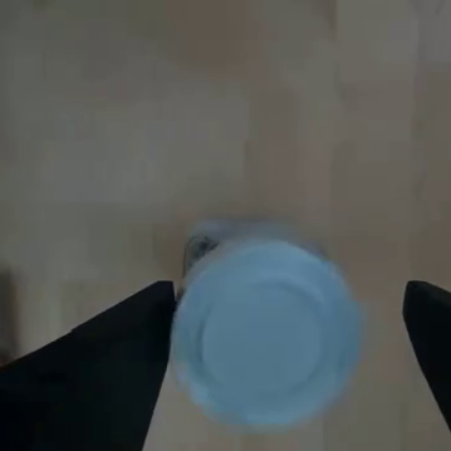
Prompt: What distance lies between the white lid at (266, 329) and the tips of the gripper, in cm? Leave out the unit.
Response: 1.7

